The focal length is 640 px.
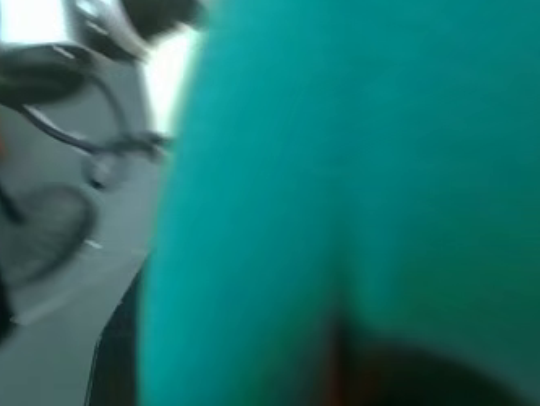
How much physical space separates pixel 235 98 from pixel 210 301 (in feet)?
0.06

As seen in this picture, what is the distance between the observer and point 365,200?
52 millimetres

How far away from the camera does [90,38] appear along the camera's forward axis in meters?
0.34

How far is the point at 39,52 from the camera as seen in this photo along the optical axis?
33.2 centimetres

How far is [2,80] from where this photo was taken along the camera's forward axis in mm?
333

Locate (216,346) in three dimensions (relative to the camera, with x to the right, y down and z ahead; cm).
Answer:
(-0.5, 1.2, 5.4)

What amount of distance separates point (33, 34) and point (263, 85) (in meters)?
0.32

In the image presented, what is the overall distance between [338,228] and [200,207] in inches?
0.44

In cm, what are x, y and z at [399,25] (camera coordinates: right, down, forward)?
(1.0, -1.4, 4.9)

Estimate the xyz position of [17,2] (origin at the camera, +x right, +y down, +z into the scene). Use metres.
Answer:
(-0.136, -0.108, 0.325)

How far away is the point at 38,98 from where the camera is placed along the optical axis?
35.3cm

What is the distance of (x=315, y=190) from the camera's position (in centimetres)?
5.2

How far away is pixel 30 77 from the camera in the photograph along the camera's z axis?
337 millimetres

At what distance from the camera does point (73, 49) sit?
0.34m

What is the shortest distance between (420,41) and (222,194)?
1.9 centimetres

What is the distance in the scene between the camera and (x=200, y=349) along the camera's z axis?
5.4cm

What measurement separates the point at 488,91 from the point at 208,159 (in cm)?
2.2
